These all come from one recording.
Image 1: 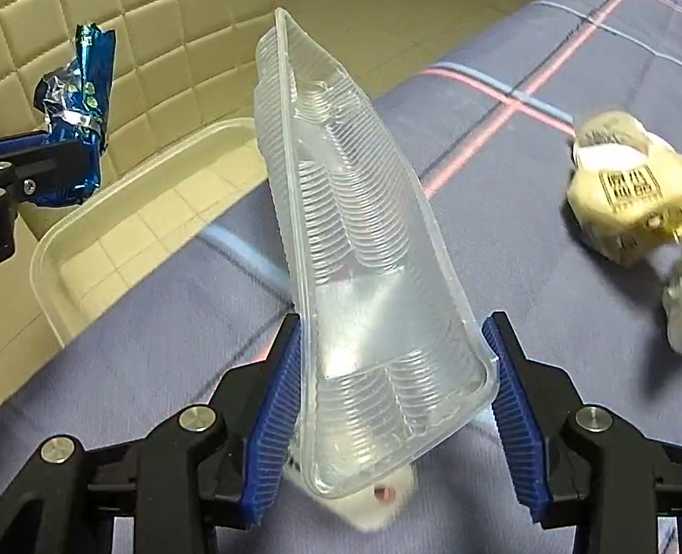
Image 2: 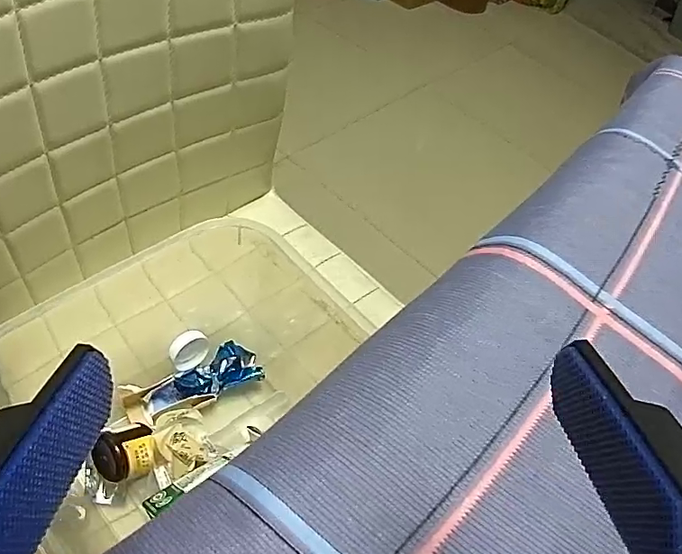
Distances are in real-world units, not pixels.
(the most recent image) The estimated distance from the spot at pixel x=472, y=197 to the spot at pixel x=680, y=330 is 1209 mm.
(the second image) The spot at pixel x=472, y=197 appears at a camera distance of 1413 mm.
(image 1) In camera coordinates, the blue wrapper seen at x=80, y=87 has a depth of 172 mm.
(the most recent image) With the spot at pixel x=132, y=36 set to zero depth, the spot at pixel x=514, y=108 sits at 1312 mm.
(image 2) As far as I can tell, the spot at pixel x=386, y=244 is 1276 mm from the camera.
